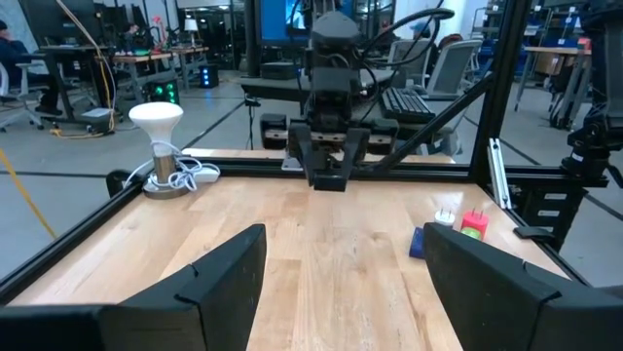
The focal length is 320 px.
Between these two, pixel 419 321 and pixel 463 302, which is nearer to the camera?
pixel 463 302

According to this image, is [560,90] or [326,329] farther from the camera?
[560,90]

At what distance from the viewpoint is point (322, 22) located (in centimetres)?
40.7

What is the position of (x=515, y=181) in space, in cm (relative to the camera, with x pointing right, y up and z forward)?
(44.3, -0.6, 68.9)

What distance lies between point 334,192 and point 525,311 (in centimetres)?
59.2

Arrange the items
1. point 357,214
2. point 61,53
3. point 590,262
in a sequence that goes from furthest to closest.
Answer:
1. point 61,53
2. point 590,262
3. point 357,214

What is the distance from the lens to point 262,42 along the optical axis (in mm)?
1034

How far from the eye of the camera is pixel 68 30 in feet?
11.762

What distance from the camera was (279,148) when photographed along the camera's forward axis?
462mm

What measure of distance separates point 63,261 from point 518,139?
150.88 inches

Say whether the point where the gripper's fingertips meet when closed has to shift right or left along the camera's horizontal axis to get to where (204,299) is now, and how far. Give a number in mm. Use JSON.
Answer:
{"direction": "left", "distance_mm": 32}

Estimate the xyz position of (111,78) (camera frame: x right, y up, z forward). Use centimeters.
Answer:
(-251.7, 124.6, 388.3)

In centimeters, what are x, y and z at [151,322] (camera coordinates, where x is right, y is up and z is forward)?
(-2.4, -2.1, 4.5)

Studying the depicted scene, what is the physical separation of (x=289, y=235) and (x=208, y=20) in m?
5.545

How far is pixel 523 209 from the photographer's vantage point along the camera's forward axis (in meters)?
0.706

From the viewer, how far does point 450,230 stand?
0.096 m

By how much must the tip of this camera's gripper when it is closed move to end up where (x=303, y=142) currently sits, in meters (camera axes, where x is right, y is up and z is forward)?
(-0.024, 0.066, 0.300)

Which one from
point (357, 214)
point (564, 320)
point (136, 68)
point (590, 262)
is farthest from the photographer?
point (136, 68)

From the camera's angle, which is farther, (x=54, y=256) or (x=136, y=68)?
(x=136, y=68)

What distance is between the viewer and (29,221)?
6.694 ft

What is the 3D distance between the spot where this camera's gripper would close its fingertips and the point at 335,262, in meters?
0.361

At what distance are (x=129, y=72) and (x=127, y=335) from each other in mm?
4934

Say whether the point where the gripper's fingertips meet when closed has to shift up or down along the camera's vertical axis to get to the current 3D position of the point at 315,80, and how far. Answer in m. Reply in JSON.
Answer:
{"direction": "up", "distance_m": 0.141}

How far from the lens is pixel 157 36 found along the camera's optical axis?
4762 mm

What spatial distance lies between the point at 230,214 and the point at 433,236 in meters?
0.514

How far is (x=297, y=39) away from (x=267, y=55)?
12.0 cm

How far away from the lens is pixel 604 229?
198.2cm
